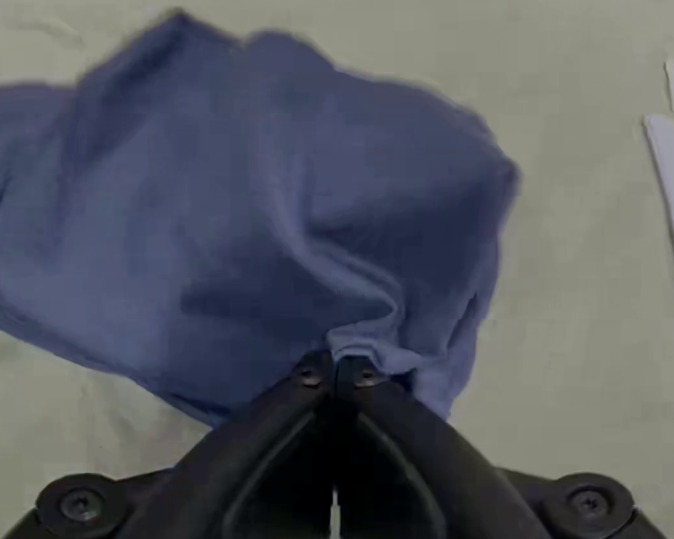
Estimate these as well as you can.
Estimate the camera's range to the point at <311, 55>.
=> About 7.2 in.
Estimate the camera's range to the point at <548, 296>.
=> About 6.4 in.
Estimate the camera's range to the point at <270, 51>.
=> About 7.0 in.
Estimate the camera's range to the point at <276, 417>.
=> About 3.3 in.
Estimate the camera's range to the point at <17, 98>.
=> About 6.1 in.
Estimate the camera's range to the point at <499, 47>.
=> About 7.7 in.
